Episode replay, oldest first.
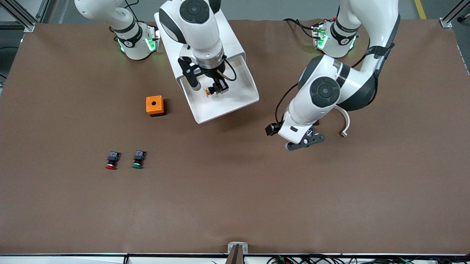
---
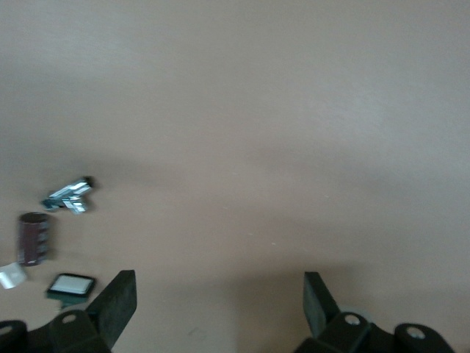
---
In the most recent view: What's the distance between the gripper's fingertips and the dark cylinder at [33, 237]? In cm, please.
29.6 cm
